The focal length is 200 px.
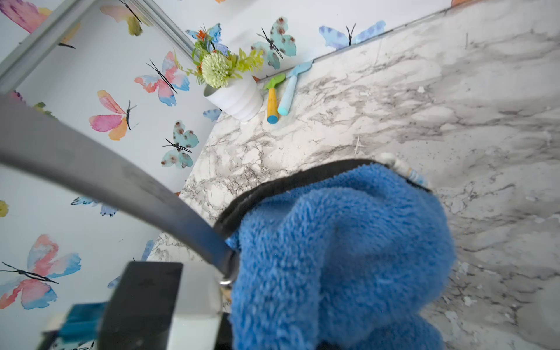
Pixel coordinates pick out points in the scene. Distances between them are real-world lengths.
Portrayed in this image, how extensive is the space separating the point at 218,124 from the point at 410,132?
0.552 m

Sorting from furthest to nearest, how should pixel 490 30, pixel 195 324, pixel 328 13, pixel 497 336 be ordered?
pixel 328 13 → pixel 490 30 → pixel 497 336 → pixel 195 324

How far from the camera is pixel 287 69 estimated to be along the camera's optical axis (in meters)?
0.583

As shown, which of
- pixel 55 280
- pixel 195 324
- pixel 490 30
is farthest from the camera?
pixel 55 280

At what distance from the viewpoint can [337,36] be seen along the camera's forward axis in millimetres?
454

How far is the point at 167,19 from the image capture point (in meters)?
0.575

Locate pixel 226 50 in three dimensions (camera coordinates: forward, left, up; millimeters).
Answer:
(606, 169, 357)

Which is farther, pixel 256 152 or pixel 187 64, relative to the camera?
pixel 187 64

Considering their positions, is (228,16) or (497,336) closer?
(497,336)

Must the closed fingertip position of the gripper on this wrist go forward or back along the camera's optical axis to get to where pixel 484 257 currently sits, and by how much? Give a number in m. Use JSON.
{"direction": "forward", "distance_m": 0.082}

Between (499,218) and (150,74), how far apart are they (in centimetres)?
77.7

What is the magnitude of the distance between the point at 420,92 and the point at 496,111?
8.8cm

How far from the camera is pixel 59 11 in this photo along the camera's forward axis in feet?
1.364

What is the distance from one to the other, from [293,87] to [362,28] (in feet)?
0.601

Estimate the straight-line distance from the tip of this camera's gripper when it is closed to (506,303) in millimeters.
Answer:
200

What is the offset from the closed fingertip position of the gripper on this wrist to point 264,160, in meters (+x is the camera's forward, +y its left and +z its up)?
(0.332, 0.037, 0.078)

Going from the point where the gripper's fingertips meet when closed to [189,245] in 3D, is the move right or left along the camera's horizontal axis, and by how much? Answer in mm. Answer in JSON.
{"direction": "left", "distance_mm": 29}

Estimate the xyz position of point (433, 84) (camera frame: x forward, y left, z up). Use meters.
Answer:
(0.278, -0.216, 0.118)

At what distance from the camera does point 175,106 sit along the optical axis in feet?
2.077

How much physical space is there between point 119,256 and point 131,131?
0.331 m

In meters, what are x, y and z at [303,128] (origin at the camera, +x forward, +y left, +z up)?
(0.399, -0.045, 0.087)

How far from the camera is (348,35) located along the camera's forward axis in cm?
44.4

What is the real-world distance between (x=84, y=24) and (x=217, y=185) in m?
0.483

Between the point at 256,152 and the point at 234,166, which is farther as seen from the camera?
the point at 234,166

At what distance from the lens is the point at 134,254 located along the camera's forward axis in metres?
0.573

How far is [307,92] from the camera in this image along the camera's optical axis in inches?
17.50

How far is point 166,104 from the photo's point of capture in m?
0.616
